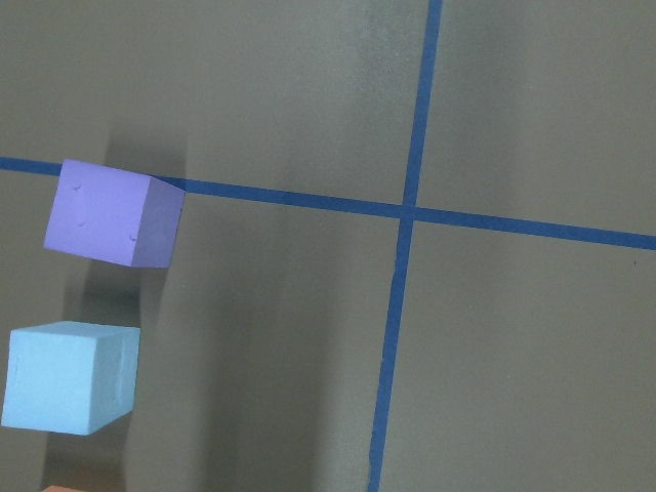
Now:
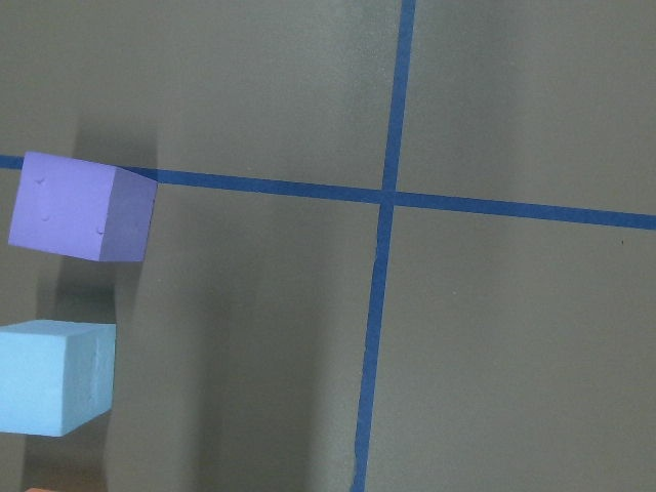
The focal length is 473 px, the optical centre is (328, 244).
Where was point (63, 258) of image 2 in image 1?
[92, 262]
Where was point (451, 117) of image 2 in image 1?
[471, 137]
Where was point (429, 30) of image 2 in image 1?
[452, 53]
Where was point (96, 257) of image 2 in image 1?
[129, 263]
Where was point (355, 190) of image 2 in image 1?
[376, 204]
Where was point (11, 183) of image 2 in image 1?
[47, 189]
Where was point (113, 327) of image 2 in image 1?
[137, 330]
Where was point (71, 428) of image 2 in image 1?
[96, 428]
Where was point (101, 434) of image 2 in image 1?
[122, 434]
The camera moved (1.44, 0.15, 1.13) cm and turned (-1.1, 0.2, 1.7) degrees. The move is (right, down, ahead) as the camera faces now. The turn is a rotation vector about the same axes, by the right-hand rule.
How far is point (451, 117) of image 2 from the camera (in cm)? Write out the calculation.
In image 1: (471, 137)
Lens distortion: small
With the camera's turn undone = (471, 137) rotated by (1.1, -0.2, -1.7) degrees = (466, 123)
Shift in x = 466 - 451 = 15 px
Pixels from centre = 466 - 328 = 138 px
Depth = (focal length · move right - pixels from centre · move ahead) / shift = (473 · 1.44 - 138 · 1.13) / 15 = (681.12 - 155.94) / 15 = 525.18 / 15 = 35.0 cm
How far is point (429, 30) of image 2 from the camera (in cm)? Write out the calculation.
In image 1: (452, 53)
Lens distortion: small
With the camera's turn undone = (452, 53) rotated by (1.1, -0.2, -1.7) degrees = (445, 39)
Shift in x = 445 - 429 = 16 px
Pixels from centre = 445 - 328 = 117 px
Depth = (focal length · move right - pixels from centre · move ahead) / shift = (473 · 1.44 - 117 · 1.13) / 16 = (681.12 - 132.21) / 16 = 548.91 / 16 = 34.3 cm
